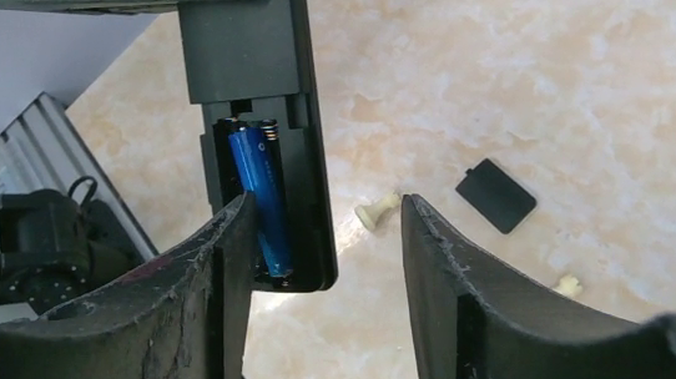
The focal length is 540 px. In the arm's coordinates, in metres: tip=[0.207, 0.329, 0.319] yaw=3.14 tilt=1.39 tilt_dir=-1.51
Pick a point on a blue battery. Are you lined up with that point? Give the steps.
Blue battery: pixel (248, 145)
Spot straight below the gripper: (328, 205)
Offset right in the picture ≈ -0.017 m
Offset up in the picture ≈ 0.013 m
Picture right, in the arm's axes = (cos(yaw), sin(yaw)) = (cos(3.14), sin(3.14)) = (-1.000, 0.002)
Picture up, in the arm's axes = (-sin(yaw), cos(yaw)) = (-0.002, -1.000)
Move = offset right * picture right + offset up * picture up = -0.017 * (-1.000, 0.002) + 0.013 * (-0.002, -1.000) = (0.017, -0.013) m
New position = tip + move = (0.207, 0.329) + (0.017, -0.013) = (0.224, 0.316) m
Distance to move = sqrt(0.017^2 + (-0.013)^2) = 0.021 m
Lined up (within 0.02 m)? 0.021 >= 0.02, so no
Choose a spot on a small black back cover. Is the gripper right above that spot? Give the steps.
Small black back cover: pixel (488, 188)
Spot straight below the gripper: (328, 205)
Offset right in the picture ≈ 0.026 m
Offset up in the picture ≈ 0.118 m
Picture right, in the arm's axes = (cos(yaw), sin(yaw)) = (cos(3.14), sin(3.14)) = (-1.000, 0.002)
Picture up, in the arm's axes = (-sin(yaw), cos(yaw)) = (-0.002, -1.000)
Move = offset right * picture right + offset up * picture up = 0.026 * (-1.000, 0.002) + 0.118 * (-0.002, -1.000) = (-0.026, -0.118) m
New position = tip + move = (0.207, 0.329) + (-0.026, -0.118) = (0.181, 0.211) m
Distance to move = sqrt((-0.026)^2 + (-0.118)^2) = 0.121 m
Lined up (within 0.02 m)? 0.121 >= 0.02, so no
